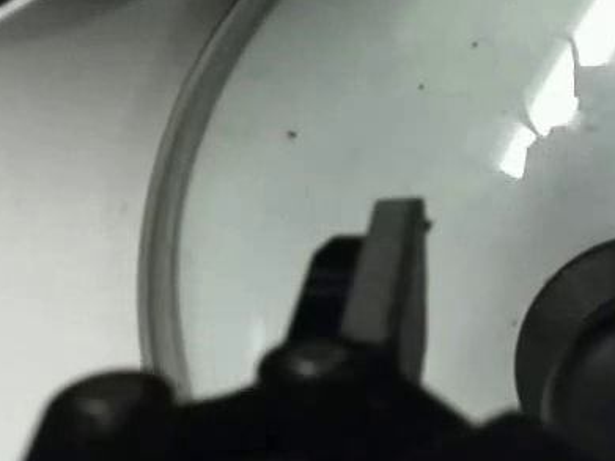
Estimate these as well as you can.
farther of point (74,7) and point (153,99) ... point (153,99)
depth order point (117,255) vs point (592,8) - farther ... point (117,255)
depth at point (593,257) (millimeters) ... 257
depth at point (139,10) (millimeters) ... 295
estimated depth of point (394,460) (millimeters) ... 101
